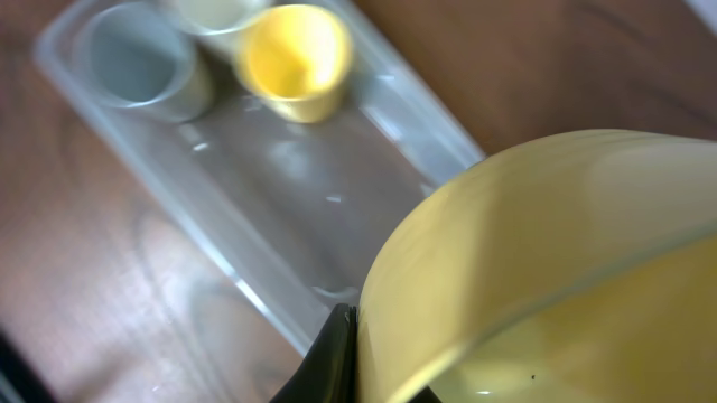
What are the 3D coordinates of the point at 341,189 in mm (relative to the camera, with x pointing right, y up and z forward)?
(-13, 10, 350)

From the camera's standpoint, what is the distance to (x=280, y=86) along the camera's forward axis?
29.4 cm

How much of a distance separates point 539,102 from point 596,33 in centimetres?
9.7

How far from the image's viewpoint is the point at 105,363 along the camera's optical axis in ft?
1.097

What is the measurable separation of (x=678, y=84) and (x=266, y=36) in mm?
412

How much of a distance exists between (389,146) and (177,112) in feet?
0.622

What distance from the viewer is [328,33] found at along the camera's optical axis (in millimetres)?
262

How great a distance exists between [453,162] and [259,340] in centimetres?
25.2

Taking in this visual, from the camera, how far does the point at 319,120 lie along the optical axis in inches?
13.81

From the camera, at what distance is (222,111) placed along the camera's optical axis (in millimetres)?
350

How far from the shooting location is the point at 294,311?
1.126ft

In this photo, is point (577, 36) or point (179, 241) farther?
point (577, 36)

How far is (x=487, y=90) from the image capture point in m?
0.363

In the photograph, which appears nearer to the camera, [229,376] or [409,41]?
[229,376]

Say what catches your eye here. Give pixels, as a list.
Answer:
- yellow bowl (560,279)

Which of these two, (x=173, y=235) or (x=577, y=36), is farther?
(x=577, y=36)

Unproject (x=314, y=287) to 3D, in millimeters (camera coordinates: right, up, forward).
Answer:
(-39, -83, 344)

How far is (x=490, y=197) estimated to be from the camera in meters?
0.076
